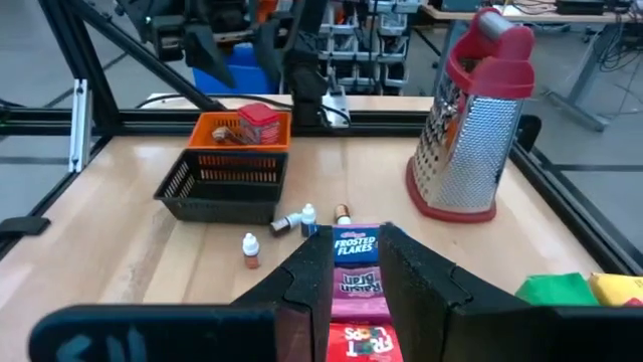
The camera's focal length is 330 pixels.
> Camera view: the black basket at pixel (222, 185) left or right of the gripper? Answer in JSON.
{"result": "left"}
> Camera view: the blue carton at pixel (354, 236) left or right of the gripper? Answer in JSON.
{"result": "right"}
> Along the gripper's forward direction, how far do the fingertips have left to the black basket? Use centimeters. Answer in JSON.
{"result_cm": 36.7}
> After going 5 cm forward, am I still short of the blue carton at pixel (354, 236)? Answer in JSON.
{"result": true}
